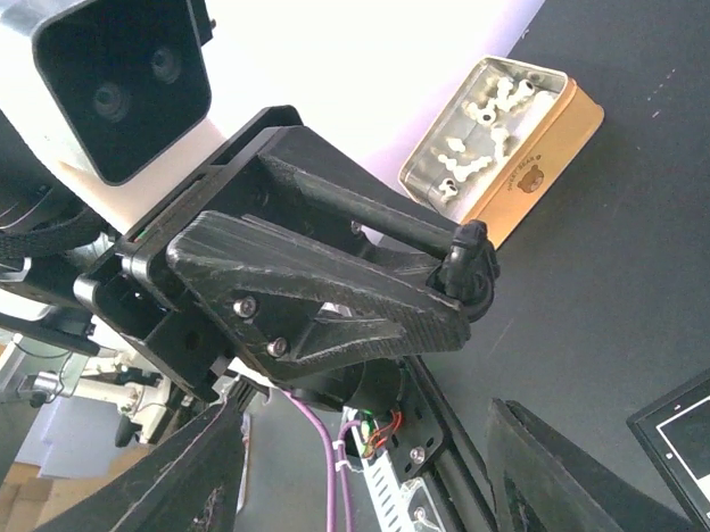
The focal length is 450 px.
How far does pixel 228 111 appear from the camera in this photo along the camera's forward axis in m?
0.61

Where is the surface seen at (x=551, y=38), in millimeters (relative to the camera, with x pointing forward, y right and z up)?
(533, 236, 274)

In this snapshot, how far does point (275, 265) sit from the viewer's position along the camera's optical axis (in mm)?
116

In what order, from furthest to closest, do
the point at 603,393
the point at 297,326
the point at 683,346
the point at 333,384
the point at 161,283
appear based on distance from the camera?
the point at 333,384 > the point at 603,393 > the point at 683,346 > the point at 297,326 > the point at 161,283

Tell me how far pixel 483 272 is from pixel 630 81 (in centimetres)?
40.5

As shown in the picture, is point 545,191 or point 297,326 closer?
point 297,326

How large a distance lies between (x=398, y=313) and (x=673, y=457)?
0.775ft

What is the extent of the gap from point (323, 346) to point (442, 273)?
0.165 ft

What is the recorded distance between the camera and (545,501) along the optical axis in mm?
66

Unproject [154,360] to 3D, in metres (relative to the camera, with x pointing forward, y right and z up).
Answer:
(0.144, -0.066, -0.031)

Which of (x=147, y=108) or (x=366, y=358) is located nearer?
(x=147, y=108)

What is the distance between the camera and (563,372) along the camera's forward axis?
341mm

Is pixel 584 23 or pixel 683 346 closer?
pixel 683 346

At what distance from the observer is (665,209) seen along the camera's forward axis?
328 mm

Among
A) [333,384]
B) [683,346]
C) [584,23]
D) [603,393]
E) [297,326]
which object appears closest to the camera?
[297,326]

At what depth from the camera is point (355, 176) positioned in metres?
0.13

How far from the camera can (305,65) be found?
2.003 ft

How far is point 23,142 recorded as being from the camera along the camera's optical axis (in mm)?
156

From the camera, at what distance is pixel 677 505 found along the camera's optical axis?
0.23m

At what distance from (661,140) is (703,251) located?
0.11m

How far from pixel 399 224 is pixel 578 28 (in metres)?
0.51

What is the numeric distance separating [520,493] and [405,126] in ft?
2.15

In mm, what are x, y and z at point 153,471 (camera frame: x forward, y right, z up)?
(62, -29, -29)
